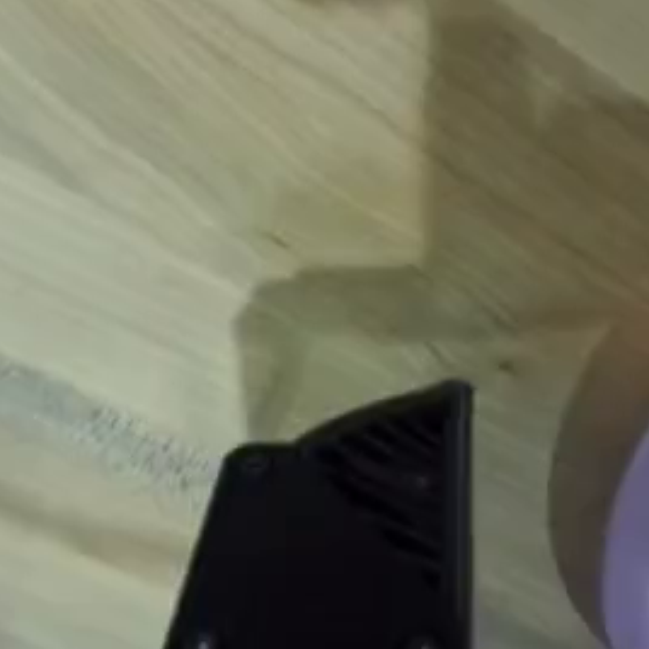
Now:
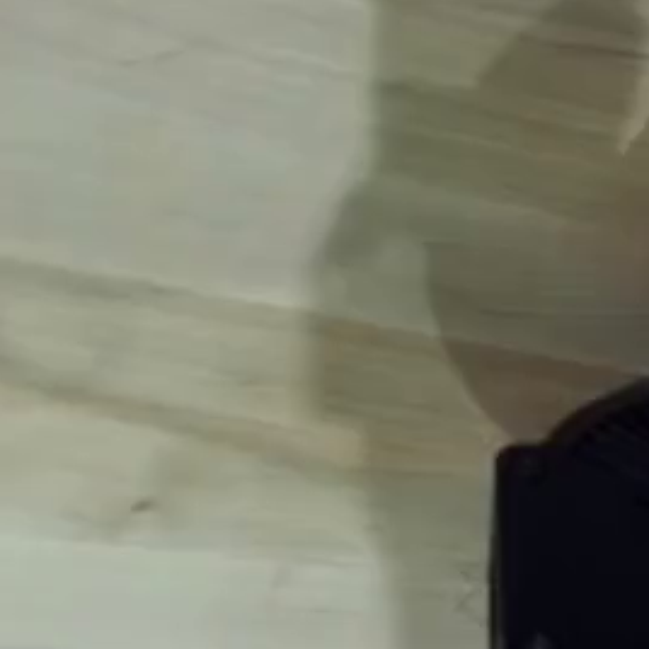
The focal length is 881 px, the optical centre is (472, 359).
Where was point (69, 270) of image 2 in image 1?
[582, 57]
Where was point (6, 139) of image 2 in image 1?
out of view
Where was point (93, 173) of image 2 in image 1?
out of view
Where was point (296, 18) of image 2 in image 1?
out of view
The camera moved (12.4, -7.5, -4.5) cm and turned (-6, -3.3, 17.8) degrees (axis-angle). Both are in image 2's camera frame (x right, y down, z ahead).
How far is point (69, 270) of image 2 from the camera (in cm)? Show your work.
Same point in image 1: (582, 57)
Lens distortion: small
Without the rotation = (582, 57) rotated by (6, 3.3, -17.8) degrees = (522, -80)
Parallax in x = 522 - 69 = 453 px
Pixels from centre = 522 - 472 = 50 px
Depth = (focal length * move right - pixels from centre * move ahead) / parallax = (881 * 12.4 - 50 * (-4.5)) / 453 = (10924.4 - (-225)) / 453 = 11149.4 / 453 = 24.6 cm
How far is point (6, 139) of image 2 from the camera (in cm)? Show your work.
Same point in image 1: out of view, so can't triangulate
Depth ~ 22.9 cm
